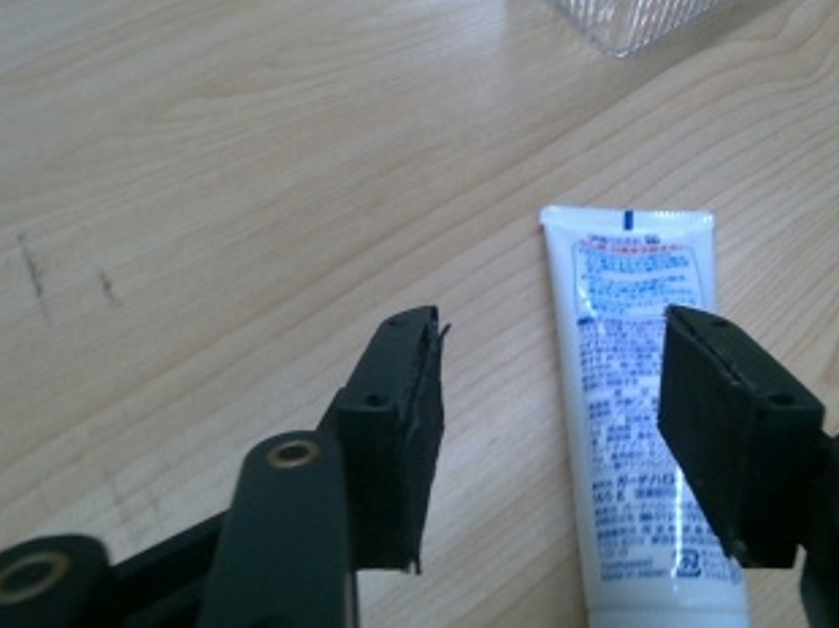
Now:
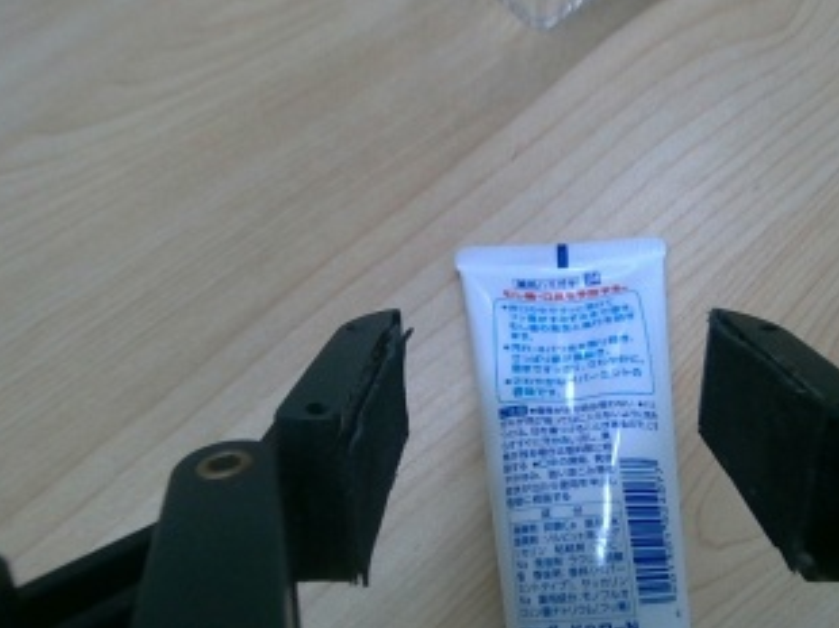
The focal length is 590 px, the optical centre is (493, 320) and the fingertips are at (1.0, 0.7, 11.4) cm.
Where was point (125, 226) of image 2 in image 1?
[264, 169]
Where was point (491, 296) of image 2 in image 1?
[569, 243]
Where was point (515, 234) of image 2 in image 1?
[589, 202]
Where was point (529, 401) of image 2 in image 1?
[602, 314]
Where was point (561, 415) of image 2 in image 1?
[630, 325]
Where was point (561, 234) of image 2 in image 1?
[628, 204]
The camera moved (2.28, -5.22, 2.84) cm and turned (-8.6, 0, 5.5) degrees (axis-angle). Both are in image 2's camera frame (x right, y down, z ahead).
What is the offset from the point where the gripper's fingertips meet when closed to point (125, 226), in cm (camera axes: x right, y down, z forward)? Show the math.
In image 1: (264, 169)
Lens distortion: small
With the camera's turn undone = (264, 169) rotated by (8.6, 0, -5.5) degrees = (234, 95)
Parallax in y = 95 - 226 = -131 px
Pixels from centre = 95 - 320 = -225 px
Depth = (focal length * move down - pixels from centre * move ahead) / parallax = (590 * (-5.22) - (-225) * 2.84) / (-131) = (-3079.8 - (-639)) / (-131) = -2440.8 / (-131) = 18.6 cm
Right of the camera = (x - centre x) * depth / focal length = (125 - 493) * 18.6 / 590 = -11.6 cm
Down from the camera = (y - centre y) * depth / focal length = (226 - 320) * 18.6 / 590 = -3.0 cm
Offset = (right, down, depth) - fingertips = (-11.6, -3.0, 18.6) - (1.0, 0.7, 11.4) = (-12.6, -3.7, 7.2) cm
Is that point where the fingertips would close? no
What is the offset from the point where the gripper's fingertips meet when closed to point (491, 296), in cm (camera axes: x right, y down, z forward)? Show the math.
In image 1: (569, 243)
Lens distortion: small
With the camera's turn undone = (569, 243) rotated by (8.6, 0, -5.5) degrees = (559, 143)
Parallax in y = 143 - 296 = -153 px
Pixels from centre = 143 - 320 = -177 px
Depth = (focal length * move down - pixels from centre * move ahead) / parallax = (590 * (-5.22) - (-177) * 2.84) / (-153) = (-3079.8 - (-502.68)) / (-153) = -2577.12 / (-153) = 16.8 cm
Right of the camera = (x - centre x) * depth / focal length = (491 - 493) * 16.8 / 590 = -0.1 cm
Down from the camera = (y - centre y) * depth / focal length = (296 - 320) * 16.8 / 590 = -0.7 cm
Offset = (right, down, depth) - fingertips = (-0.1, -0.7, 16.8) - (1.0, 0.7, 11.4) = (-1.1, -1.4, 5.4) cm
Is that point where the fingertips would close? no
